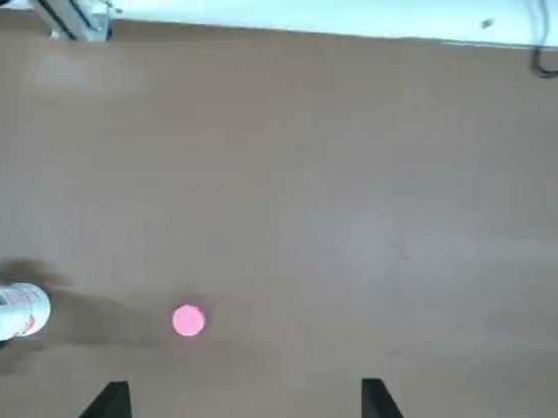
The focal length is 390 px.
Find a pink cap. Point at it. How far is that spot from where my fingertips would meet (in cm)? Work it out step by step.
Where the fingertips would meet: pixel (249, 382), depth ≈ 15.6 cm
Pink cap: pixel (190, 320), depth ≈ 50.3 cm
Forward = object depth - fingertip depth = 50.3 - 15.6 = 34.7 cm
Right of the fingertips ≈ -9.5 cm
Down from the fingertips ≈ 4.1 cm
Straight-line distance = √(forward² + right² + down²) = √(34.7² + (-9.5)² + 4.1²) = 36.2 cm
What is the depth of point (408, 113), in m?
0.528
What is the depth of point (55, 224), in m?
0.514
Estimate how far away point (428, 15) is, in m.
0.518
